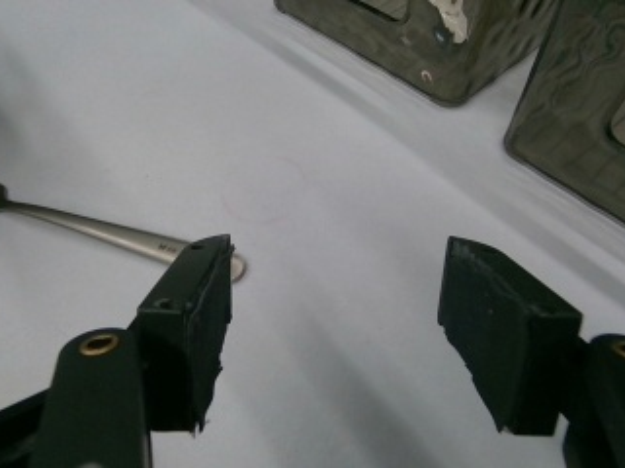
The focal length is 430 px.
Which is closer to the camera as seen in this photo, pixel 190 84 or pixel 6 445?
pixel 6 445

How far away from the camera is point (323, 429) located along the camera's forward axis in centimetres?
13.7

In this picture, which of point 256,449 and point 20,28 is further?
point 20,28

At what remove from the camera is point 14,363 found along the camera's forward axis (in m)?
0.157

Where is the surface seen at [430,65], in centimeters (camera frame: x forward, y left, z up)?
(20.2, -5.5, 8.0)

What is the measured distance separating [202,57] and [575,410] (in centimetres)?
25.4

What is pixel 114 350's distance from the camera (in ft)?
0.209

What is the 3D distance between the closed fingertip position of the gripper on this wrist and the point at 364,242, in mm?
64

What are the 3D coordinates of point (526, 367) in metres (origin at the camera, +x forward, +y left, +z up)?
(0.071, -0.035, -0.022)

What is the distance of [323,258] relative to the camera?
17.2cm

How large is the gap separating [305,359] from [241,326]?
0.090 feet

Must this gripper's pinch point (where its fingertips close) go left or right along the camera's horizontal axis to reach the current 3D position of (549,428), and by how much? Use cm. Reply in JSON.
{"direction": "right", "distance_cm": 3.7}

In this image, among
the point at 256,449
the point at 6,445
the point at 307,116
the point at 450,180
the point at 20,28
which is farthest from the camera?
the point at 20,28

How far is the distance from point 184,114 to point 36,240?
0.097 meters

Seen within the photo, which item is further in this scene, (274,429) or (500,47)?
(500,47)

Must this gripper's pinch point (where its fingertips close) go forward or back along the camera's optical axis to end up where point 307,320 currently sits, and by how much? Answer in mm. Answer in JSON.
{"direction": "forward", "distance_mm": 45}

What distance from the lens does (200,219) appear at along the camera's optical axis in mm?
187

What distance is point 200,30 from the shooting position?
27.0 cm

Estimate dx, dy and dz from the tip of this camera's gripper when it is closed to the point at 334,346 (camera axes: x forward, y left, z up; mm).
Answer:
(39, -4, -34)

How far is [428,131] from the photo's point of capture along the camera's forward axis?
0.205 meters

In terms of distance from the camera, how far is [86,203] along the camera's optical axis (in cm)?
19.8

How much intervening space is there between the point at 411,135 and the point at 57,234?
0.562 feet

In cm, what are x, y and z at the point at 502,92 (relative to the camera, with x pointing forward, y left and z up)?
(21.5, -9.5, 7.1)

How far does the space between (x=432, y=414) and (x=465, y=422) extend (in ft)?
0.033

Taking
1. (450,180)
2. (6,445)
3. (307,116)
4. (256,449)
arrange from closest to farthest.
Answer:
(6,445)
(256,449)
(450,180)
(307,116)

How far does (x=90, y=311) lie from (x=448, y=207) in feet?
0.500

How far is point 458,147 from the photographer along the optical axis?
0.198m
